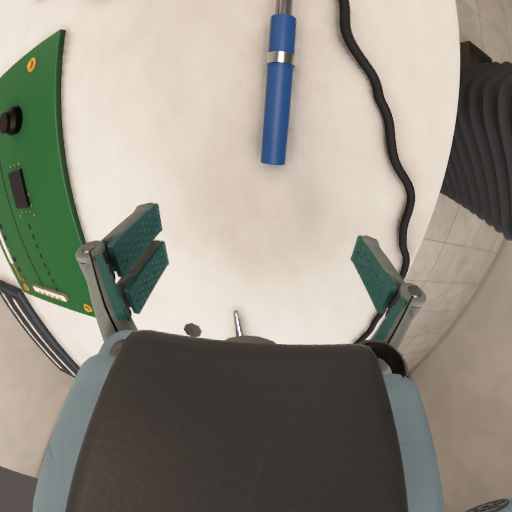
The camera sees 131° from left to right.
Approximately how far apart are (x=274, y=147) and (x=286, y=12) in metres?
0.131

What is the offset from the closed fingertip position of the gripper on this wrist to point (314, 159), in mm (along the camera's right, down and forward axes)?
(53, -82, 60)

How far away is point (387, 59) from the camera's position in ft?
0.409

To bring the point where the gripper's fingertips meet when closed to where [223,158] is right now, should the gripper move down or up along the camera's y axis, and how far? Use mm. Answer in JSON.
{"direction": "up", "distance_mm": 84}

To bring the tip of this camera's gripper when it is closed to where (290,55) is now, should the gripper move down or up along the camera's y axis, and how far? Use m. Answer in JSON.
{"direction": "up", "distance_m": 0.148}

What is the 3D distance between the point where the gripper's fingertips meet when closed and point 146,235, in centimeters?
6.5

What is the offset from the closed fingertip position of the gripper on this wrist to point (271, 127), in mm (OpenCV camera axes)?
(11, -95, 29)

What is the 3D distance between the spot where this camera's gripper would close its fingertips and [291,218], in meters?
0.106

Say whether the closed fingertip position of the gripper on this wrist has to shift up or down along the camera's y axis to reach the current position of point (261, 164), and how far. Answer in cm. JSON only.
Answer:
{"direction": "up", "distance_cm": 7.7}

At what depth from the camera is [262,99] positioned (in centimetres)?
16.4

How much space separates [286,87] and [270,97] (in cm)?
1.6

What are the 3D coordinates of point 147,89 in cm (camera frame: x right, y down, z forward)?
(-10.6, -16.3, 15.7)

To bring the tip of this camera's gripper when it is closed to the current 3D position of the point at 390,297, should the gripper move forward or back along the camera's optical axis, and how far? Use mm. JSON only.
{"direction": "back", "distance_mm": 42}

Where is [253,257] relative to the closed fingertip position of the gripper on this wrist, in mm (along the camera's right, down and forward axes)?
(-5, 11, 126)

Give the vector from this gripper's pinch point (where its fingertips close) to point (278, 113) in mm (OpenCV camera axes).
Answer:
(16, -105, 21)

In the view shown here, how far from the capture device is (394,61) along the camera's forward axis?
124 millimetres

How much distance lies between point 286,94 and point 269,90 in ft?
0.046

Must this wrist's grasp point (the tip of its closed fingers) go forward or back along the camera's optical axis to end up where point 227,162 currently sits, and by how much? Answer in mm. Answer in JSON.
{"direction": "forward", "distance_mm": 67}

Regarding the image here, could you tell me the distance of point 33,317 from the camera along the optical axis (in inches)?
16.02

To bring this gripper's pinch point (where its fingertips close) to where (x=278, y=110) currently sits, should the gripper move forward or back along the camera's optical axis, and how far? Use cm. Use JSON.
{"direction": "forward", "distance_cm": 2.0}
